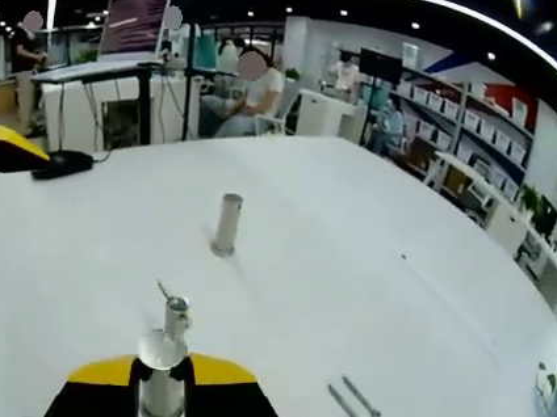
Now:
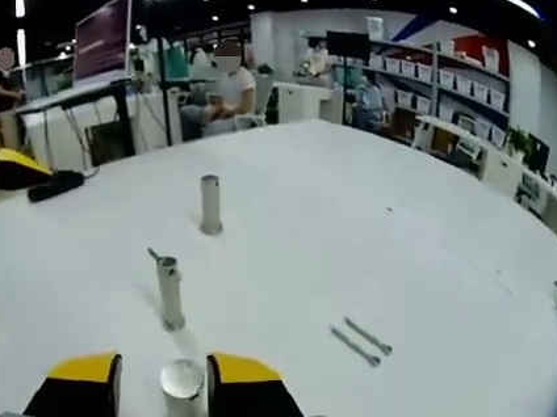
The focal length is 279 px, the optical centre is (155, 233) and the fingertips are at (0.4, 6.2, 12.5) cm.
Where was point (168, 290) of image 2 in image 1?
[175, 332]
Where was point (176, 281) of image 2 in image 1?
[184, 326]
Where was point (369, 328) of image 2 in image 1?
[363, 389]
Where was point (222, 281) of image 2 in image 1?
[227, 314]
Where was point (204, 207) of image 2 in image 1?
[220, 226]
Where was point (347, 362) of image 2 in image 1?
out of view
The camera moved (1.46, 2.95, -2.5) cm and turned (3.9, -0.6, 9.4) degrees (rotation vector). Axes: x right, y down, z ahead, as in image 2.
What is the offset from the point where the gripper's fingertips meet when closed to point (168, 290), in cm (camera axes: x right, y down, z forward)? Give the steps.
Same point in image 1: (175, 332)
Lens distortion: small
Without the rotation = (175, 332) rotated by (-3.9, 0.6, -9.4) degrees = (196, 349)
Shift in y = 349 − 290 = 59 px
Pixels from centre = 349 − 233 = 116 px
Depth = (focal length × move down − pixels from centre × move ahead) / shift = (279 × 2.95 − 116 × (-2.5)) / 59 = (823.05 − (-290)) / 59 = 1113.05 / 59 = 18.9 cm
Right of the camera = (x − centre x) × depth / focal length = (168 − 155) × 18.9 / 279 = 0.9 cm
Down from the camera = (y − centre y) × depth / focal length = (290 − 233) × 18.9 / 279 = 3.9 cm
Offset = (right, down, depth) − fingertips = (0.9, 3.9, 18.9) − (0.4, 6.2, 12.5) = (0.5, -2.3, 6.4) cm
Between the fingers? no
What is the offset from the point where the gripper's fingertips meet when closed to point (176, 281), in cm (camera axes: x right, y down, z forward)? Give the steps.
Same point in image 1: (184, 326)
Lens distortion: small
Without the rotation = (184, 326) rotated by (-3.9, 0.6, -9.4) degrees = (204, 341)
Shift in y = 341 − 281 = 60 px
Pixels from centre = 341 − 233 = 108 px
Depth = (focal length × move down − pixels from centre × move ahead) / shift = (279 × 2.95 − 108 × (-2.5)) / 60 = (823.05 − (-270)) / 60 = 1093.05 / 60 = 18.2 cm
Right of the camera = (x − centre x) × depth / focal length = (176 − 155) × 18.2 / 279 = 1.4 cm
Down from the camera = (y − centre y) × depth / focal length = (281 − 233) × 18.2 / 279 = 3.1 cm
Offset = (right, down, depth) − fingertips = (1.4, 3.1, 18.2) − (0.4, 6.2, 12.5) = (1.0, -3.1, 5.7) cm
Between the fingers? no
